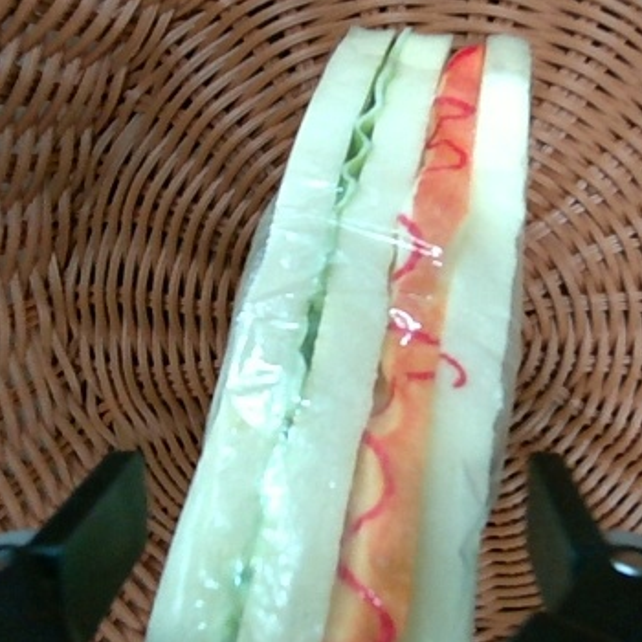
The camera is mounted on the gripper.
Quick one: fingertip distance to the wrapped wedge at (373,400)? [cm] 4.8 cm
